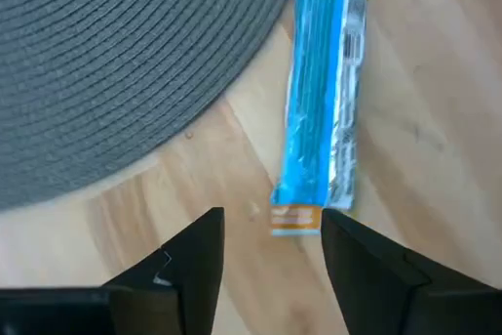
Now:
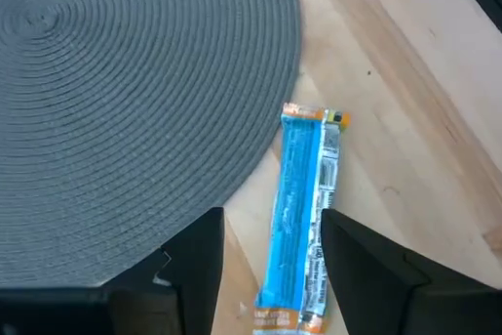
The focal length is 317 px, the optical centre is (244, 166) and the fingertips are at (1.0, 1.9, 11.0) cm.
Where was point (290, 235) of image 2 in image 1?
[310, 121]
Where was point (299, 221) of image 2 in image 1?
[322, 100]
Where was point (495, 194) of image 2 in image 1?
out of view
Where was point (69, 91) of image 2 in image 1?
out of view
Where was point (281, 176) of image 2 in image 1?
[296, 49]
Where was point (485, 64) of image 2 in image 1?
out of view
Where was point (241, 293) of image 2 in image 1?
[251, 191]
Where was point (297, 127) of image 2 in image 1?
out of view
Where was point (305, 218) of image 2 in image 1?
[329, 97]
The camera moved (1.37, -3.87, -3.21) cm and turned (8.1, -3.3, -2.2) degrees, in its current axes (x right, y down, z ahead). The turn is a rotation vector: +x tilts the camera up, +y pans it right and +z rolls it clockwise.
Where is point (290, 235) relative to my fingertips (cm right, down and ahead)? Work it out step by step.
Match in image 1: (310, 121)
Lens distortion: small
With the camera's turn undone = (310, 121) rotated by (-8.1, 3.3, 2.2) degrees = (329, 169)
Parallax in y = 169 - 235 = -66 px
Pixels from centre = 169 - 166 = 3 px
Depth = (focal length * move down - pixels from centre * move ahead) / parallax = (317 * (-3.87) - 3 * (-3.21)) / (-66) = (-1226.79 - (-9.63)) / (-66) = -1217.16 / (-66) = 18.4 cm
Right of the camera = (x - centre x) * depth / focal length = (290 - 244) * 18.4 / 317 = 2.7 cm
Down from the camera = (y - centre y) * depth / focal length = (235 - 166) * 18.4 / 317 = 4.0 cm
Offset = (right, down, depth) - fingertips = (2.7, 4.0, 18.4) - (1.0, 1.9, 11.0) = (1.7, 2.1, 7.4) cm
Between the fingers? no
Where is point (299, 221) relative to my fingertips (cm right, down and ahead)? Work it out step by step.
Match in image 1: (322, 100)
Lens distortion: small
With the camera's turn undone = (322, 100) rotated by (-8.1, 3.3, 2.2) degrees = (342, 148)
Parallax in y = 148 - 221 = -73 px
Pixels from centre = 148 - 166 = -18 px
Depth = (focal length * move down - pixels from centre * move ahead) / parallax = (317 * (-3.87) - (-18) * (-3.21)) / (-73) = (-1226.79 - 57.78) / (-73) = -1284.57 / (-73) = 17.6 cm
Right of the camera = (x - centre x) * depth / focal length = (299 - 244) * 17.6 / 317 = 3.1 cm
Down from the camera = (y - centre y) * depth / focal length = (221 - 166) * 17.6 / 317 = 3.1 cm
Offset = (right, down, depth) - fingertips = (3.1, 3.1, 17.6) - (1.0, 1.9, 11.0) = (2.1, 1.2, 6.6) cm
Between the fingers? no
